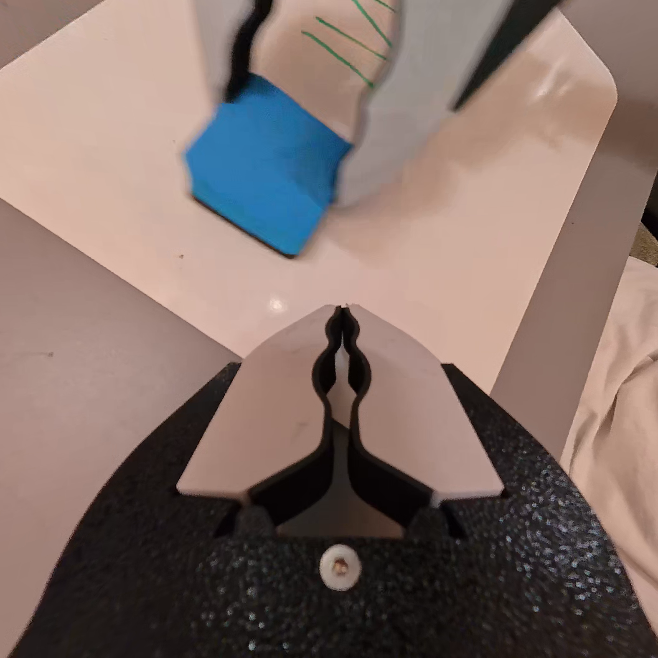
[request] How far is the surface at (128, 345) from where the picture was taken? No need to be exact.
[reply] ~12 cm.
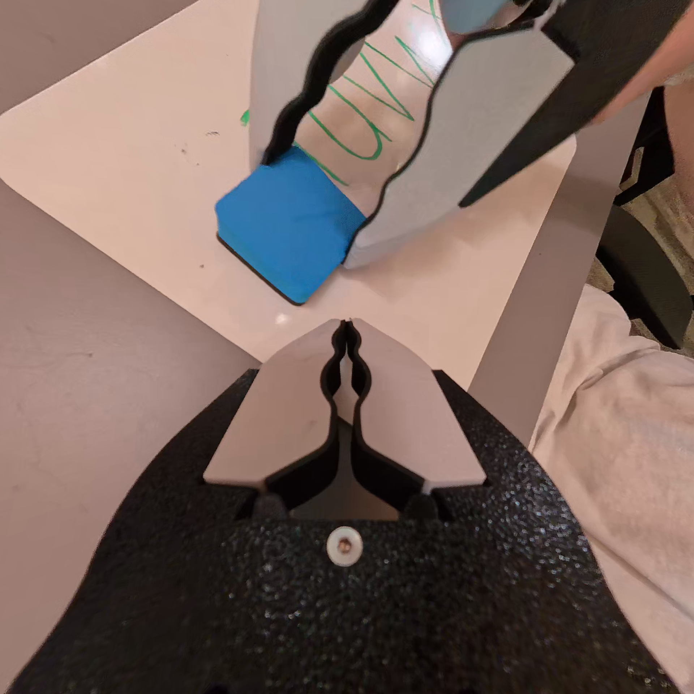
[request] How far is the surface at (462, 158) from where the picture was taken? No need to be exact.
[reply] ~9 cm.
